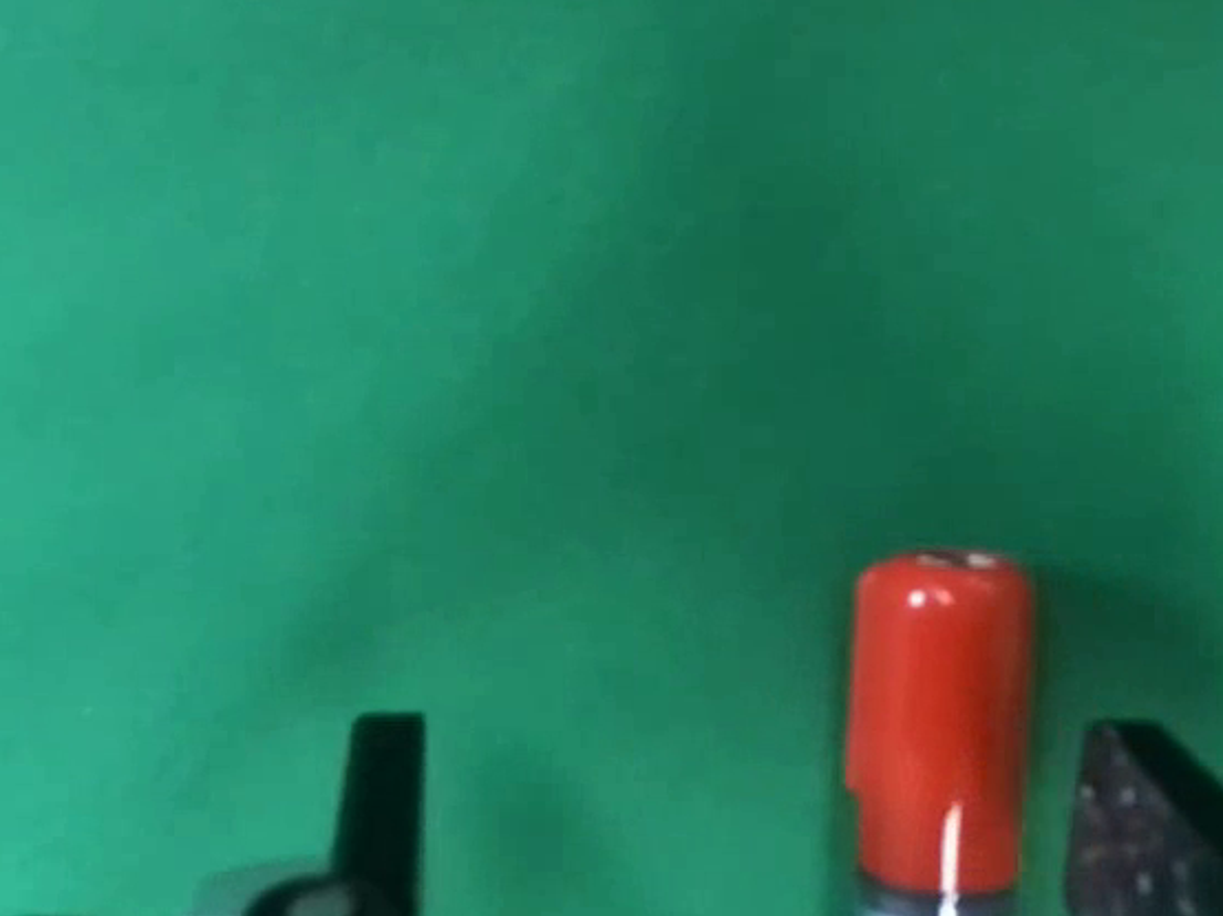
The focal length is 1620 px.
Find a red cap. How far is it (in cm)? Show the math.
Pixel: (943, 643)
Opposite edges: (927, 893), (949, 552)
Span in the image = √((949 - 927)² + (893 - 552)²) = 342 px
Real span ≈ 3.7 cm
Depth = focal length × real span / span in the image = 1620 × 3.7 / 342 = 17.5 cm
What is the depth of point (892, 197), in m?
0.178
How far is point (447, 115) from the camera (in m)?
0.179
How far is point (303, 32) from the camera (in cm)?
17.8
